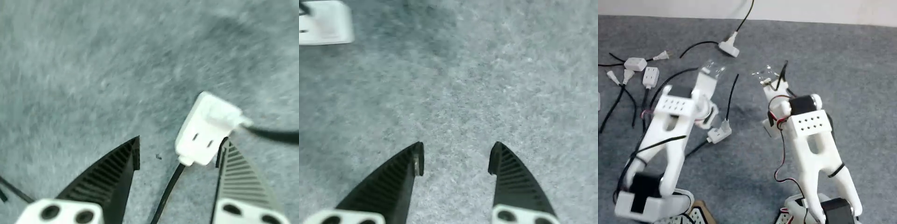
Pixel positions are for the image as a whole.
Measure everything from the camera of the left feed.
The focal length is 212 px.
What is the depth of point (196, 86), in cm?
15.6
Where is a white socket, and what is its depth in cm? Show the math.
Position in the image: (207, 131)
Endpoints: (196, 162), (228, 102)
Size in the image = √((228 − 196)² + (162 − 102)²) = 68 px
Real size ≈ 4.9 cm
Depth = focal length × real size / size in the image = 212 × 4.9 / 68 = 15.3 cm
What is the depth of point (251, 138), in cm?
16.0
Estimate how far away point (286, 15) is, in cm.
13.4
